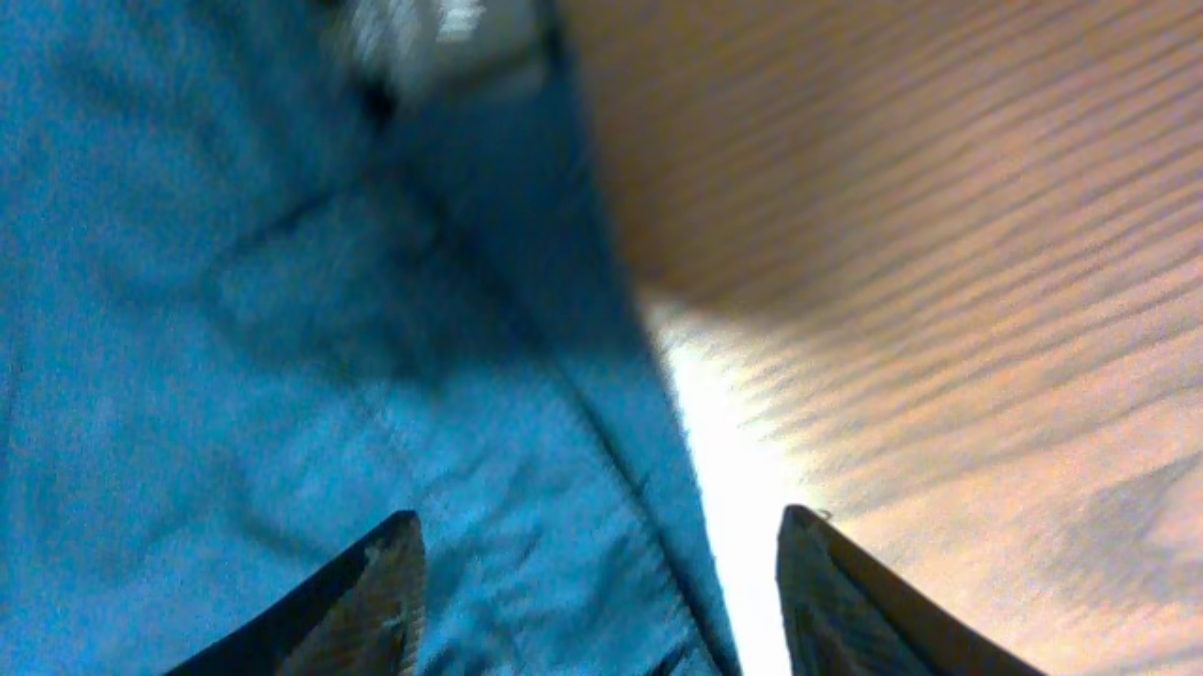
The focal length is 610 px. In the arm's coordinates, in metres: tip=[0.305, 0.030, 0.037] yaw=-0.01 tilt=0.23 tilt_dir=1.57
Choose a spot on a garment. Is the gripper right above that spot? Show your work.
Garment: at (324, 344)
Spot straight below the gripper: (596, 444)
Offset right in the picture ≈ -0.061 m
Offset up in the picture ≈ 0.023 m
Picture right, in the arm's axes = (cos(yaw), sin(yaw)) = (cos(-0.01), sin(-0.01)) = (1.000, -0.010)
Picture up, in the arm's axes = (-sin(yaw), cos(yaw)) = (0.010, 1.000)
Move = offset right × picture right + offset up × picture up = -0.061 × (1.000, -0.010) + 0.023 × (0.010, 1.000) = (-0.061, 0.024) m
Target = tip + move = (0.305, 0.030) + (-0.061, 0.024) = (0.244, 0.054) m
Length of the move = √((-0.061)² + 0.024²) = 0.066 m
Lined up (within 0.02 m)? 0.066 ≥ 0.02, so no
